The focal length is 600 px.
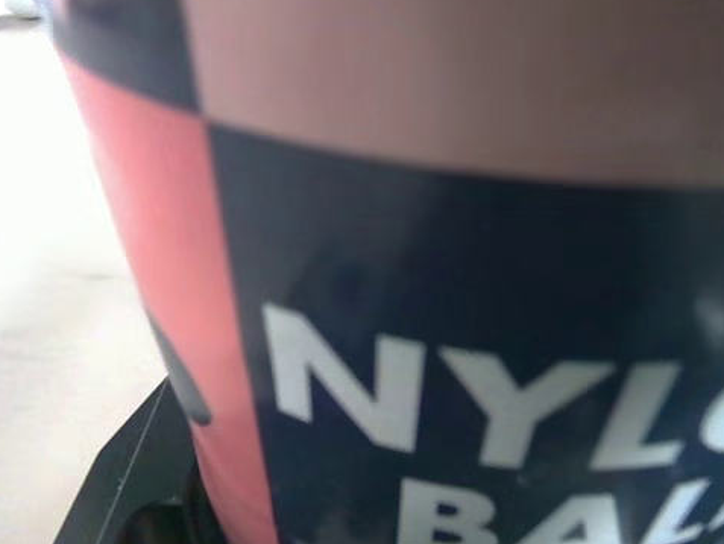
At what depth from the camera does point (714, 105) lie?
0.106 ft

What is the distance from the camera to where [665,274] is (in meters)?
0.04

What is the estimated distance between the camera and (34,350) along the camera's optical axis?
133mm

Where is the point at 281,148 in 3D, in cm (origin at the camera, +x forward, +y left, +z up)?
(3.8, 0.5, 0.8)

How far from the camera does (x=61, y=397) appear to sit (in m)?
0.12

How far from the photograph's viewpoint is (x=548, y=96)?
0.03m

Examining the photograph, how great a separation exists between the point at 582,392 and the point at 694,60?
2.1cm

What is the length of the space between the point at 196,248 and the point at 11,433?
9.6 cm

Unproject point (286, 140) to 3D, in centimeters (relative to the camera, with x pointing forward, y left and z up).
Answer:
(3.7, 0.5, 0.8)

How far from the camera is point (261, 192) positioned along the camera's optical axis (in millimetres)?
40

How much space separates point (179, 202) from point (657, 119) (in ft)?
0.10

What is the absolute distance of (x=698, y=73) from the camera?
0.105 feet

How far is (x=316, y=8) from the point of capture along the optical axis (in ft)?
0.11

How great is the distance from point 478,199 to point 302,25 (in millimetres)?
14

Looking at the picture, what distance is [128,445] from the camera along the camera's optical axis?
64mm

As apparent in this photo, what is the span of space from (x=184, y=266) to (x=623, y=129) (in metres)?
0.03

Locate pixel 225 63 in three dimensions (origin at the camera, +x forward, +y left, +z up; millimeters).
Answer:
(37, 8, 13)

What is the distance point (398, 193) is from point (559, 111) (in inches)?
0.40
